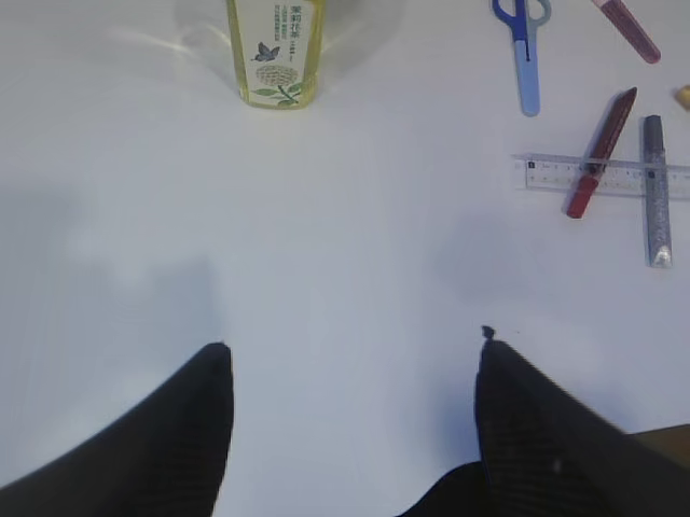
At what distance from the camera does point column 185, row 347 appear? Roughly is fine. around 14 in
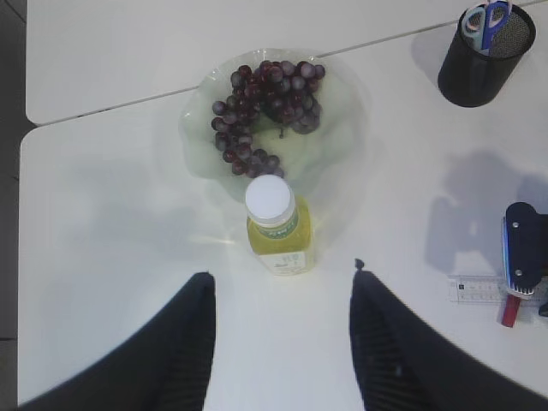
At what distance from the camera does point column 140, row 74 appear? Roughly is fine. around 26 in
